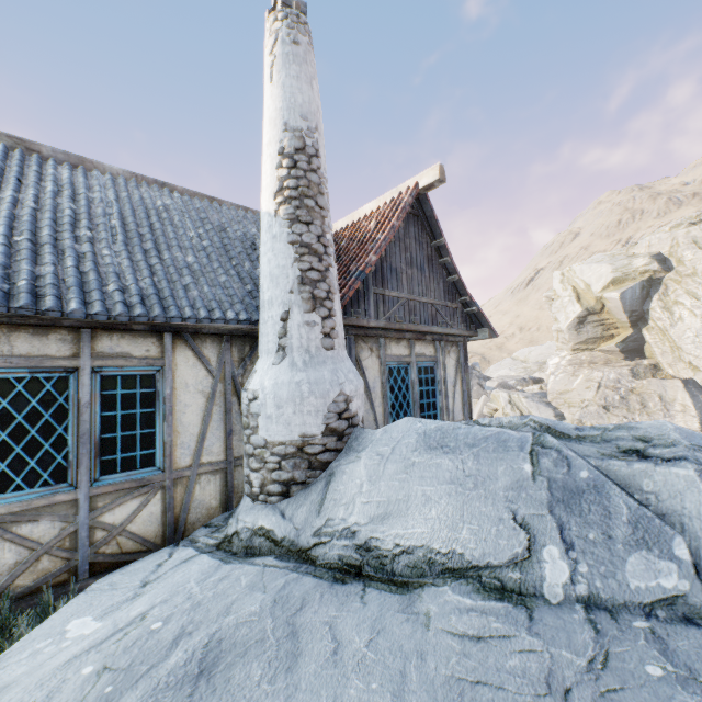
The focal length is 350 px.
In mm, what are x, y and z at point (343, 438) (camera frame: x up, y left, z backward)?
(-1100, 90, -4426)

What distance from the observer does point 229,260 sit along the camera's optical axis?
600 centimetres

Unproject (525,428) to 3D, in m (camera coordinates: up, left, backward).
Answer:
(-0.91, -2.07, -4.15)

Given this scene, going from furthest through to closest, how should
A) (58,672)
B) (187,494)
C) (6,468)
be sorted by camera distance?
(187,494)
(6,468)
(58,672)

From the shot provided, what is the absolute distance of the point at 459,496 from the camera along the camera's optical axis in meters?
3.28

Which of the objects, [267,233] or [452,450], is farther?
[267,233]

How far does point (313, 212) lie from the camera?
488 cm

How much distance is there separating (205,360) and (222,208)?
3996mm

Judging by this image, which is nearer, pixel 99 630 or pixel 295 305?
pixel 99 630

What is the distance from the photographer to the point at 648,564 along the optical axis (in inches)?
98.1

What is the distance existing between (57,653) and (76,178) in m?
6.18

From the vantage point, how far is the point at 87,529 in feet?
12.6

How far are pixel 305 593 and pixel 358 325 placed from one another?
380 cm

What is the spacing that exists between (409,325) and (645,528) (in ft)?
14.9

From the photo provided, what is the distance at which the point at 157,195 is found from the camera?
248 inches

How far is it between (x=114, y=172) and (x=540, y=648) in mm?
8258

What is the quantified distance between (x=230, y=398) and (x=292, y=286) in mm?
1855

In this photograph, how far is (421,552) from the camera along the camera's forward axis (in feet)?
9.90

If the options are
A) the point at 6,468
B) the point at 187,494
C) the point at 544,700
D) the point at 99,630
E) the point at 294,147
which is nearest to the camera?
the point at 544,700

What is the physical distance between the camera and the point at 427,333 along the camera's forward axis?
23.9 feet

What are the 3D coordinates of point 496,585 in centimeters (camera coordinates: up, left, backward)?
(-176, -110, -264)

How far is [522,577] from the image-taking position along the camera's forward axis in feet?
8.67
